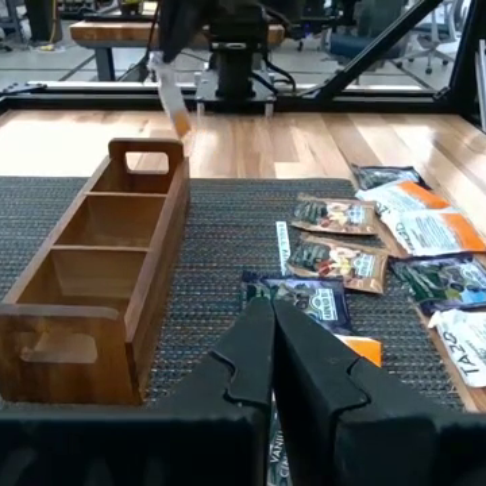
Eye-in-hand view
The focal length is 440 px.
- the wooden tray at (95, 263) distance from viewpoint (centimetres): 29.1
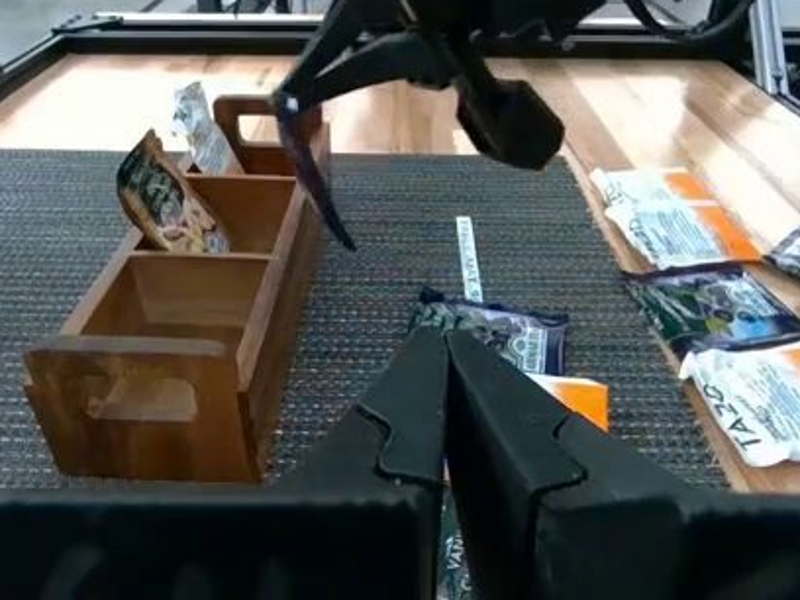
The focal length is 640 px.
- the tray at (185, 314) distance from viewpoint (centimetres): 30.5
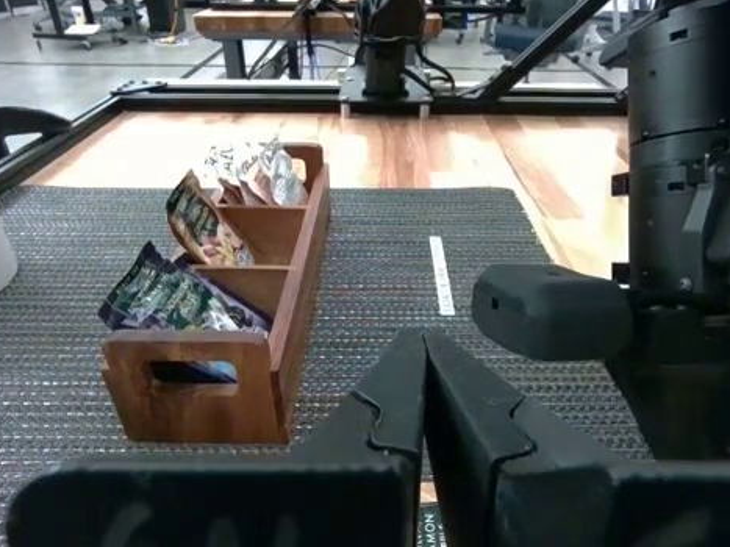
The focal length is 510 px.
- the wooden tray at (247, 303) distance from viewpoint (centimetres): 30.9
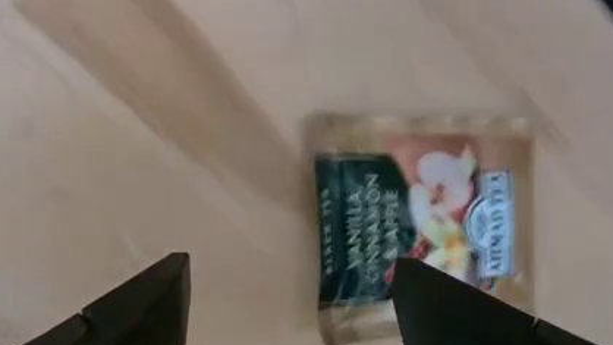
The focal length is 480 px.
- the single tea packet at (418, 223) distance from viewpoint (centimetres): 14.4
